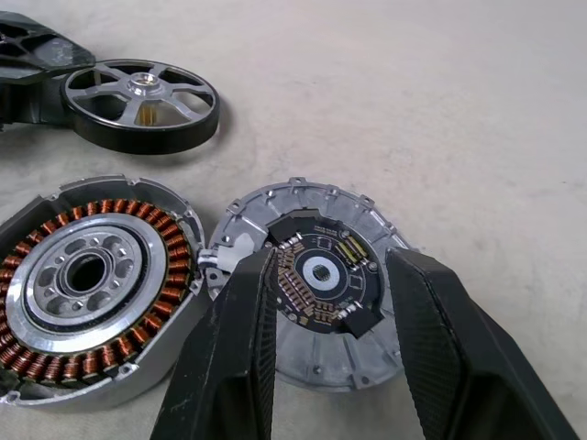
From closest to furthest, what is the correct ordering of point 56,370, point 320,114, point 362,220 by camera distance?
point 56,370, point 362,220, point 320,114

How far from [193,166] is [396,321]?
0.139 meters

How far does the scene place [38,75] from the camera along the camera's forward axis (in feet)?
0.567

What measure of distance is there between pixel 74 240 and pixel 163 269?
1.52 inches

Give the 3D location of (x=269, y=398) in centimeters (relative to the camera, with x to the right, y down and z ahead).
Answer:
(-0.4, 3.4, 6.9)

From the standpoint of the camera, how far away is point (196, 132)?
0.618 feet

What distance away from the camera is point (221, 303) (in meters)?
0.071

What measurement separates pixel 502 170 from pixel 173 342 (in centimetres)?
19.0

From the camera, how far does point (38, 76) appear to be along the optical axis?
172 millimetres

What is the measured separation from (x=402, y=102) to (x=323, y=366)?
0.620 ft

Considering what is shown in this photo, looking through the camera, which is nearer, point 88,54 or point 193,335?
point 193,335

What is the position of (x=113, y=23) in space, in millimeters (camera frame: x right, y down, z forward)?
(-142, -160, 287)

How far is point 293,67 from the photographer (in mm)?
261

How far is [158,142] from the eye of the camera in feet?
0.582

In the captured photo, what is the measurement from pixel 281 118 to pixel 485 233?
12.8 cm

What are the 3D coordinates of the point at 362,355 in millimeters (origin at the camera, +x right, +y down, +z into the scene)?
(25, 45, 122)

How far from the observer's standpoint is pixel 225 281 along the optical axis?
0.397ft

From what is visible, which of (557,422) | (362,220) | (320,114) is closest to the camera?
(557,422)

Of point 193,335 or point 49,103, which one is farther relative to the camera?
point 49,103

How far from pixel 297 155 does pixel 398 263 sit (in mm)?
120

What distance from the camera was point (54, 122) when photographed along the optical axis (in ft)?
0.635

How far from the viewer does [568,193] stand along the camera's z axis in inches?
7.59

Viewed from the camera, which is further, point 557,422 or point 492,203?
point 492,203
